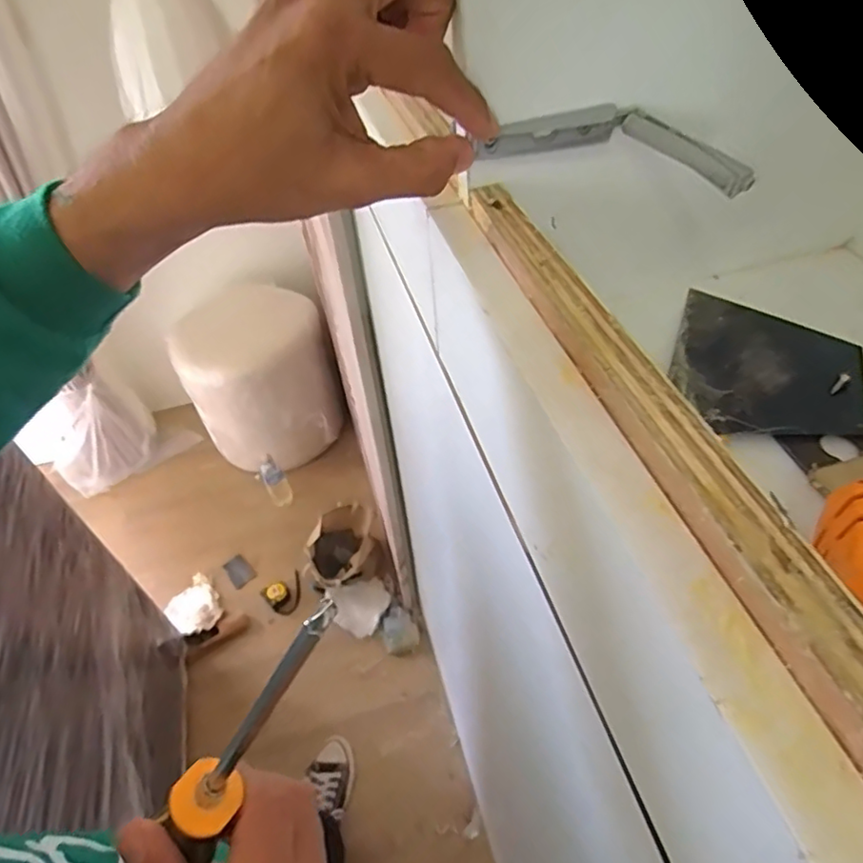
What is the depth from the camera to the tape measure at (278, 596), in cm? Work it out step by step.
Edges: (260, 595), (299, 574)
True span across the view ≈ 12.3 cm
Span in pixels = sqrt((299 - 260)^2 + (595 - 574)^2) = 44 px
Focal length ≈ 590 px
Depth = focal length * true span / span in pixels = 590 * 12.3 / 44 = 164.9 cm
